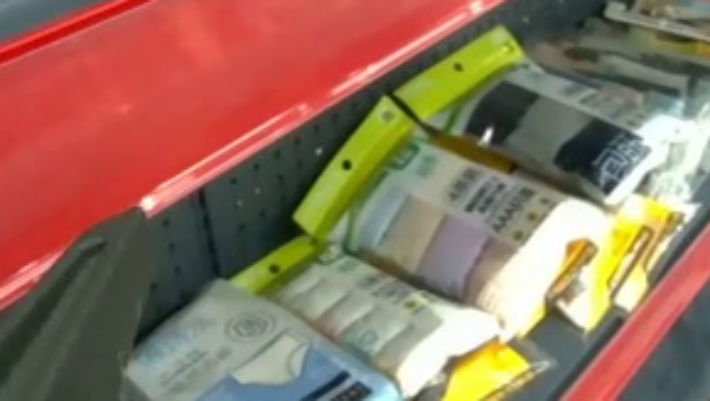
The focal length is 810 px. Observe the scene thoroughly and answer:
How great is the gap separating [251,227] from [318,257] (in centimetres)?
7.1

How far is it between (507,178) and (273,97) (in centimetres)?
50.5

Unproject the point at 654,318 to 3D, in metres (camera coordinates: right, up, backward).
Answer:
(0.255, -0.101, -0.672)

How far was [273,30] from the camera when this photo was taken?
0.20 meters

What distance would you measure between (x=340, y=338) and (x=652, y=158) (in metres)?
0.30

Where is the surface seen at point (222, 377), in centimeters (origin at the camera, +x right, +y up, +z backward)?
(-9.5, -12.7, -57.7)

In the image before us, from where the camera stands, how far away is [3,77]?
0.16 m

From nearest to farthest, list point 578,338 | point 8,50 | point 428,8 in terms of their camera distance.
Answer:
point 8,50, point 428,8, point 578,338

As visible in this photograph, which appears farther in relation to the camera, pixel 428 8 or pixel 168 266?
pixel 168 266

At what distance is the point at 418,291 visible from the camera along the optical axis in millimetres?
637

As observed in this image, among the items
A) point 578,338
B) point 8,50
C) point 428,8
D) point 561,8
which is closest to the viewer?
point 8,50

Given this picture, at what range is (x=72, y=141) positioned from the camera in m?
0.17

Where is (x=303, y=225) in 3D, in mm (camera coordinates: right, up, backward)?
(-47, -24, -750)

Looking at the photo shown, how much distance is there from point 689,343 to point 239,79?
107.1 cm

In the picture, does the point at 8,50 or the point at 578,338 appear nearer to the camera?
the point at 8,50

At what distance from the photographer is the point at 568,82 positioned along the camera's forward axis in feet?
2.52

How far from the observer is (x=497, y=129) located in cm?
73.3

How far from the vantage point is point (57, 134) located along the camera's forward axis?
0.541ft

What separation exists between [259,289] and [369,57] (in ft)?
1.70

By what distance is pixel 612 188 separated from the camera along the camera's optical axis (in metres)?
0.66

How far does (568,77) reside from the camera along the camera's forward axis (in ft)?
2.69

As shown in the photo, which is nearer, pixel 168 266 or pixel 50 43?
pixel 50 43

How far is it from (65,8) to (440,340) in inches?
18.24
